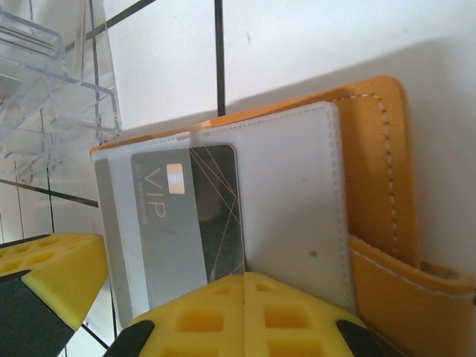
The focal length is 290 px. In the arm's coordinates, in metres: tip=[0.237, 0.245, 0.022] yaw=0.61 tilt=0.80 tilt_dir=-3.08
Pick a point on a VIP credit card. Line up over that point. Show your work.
VIP credit card: pixel (186, 216)
Going straight down, the gripper lands at: (267, 277)
Gap right in the picture ~ -0.025 m
Gap up in the picture ~ 0.021 m
Picture right, in the arm's axes = (cos(yaw), sin(yaw)) = (cos(0.61), sin(0.61)) = (0.820, 0.573)
Picture up, in the arm's axes = (-sin(yaw), cos(yaw)) = (-0.573, 0.820)
Move = gap right * picture right + gap up * picture up = -0.025 * (0.820, 0.573) + 0.021 * (-0.573, 0.820) = (-0.033, 0.003) m
Goal = tip + move = (0.237, 0.245) + (-0.033, 0.003) = (0.204, 0.248) m
Length of the move = sqrt((-0.033)**2 + 0.003**2) = 0.033 m
Already lined up (within 0.02 m)? 0.033 >= 0.02, so no
